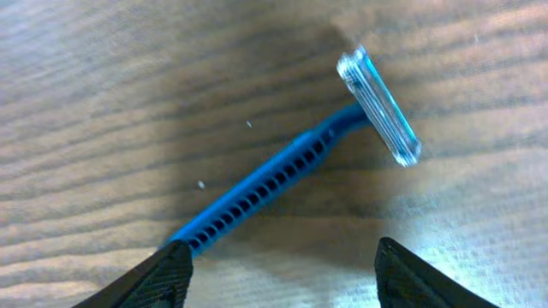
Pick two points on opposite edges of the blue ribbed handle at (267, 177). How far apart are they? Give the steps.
Real span ~ 1.4 cm
Opposite edges: (259, 166), (280, 193)
Span in the image = sqrt((280 - 259)**2 + (193 - 166)**2) = 34 px
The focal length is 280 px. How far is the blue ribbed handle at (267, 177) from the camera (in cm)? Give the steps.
Depth = focal length * real span / span in the image = 280 * 1.4 / 34 = 11.5 cm
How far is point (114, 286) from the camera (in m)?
0.062
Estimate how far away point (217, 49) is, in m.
0.117
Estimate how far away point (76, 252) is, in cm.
13.5
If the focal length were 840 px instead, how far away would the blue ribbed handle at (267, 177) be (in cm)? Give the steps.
Depth = focal length * real span / span in the image = 840 * 1.4 / 34 = 34.6 cm
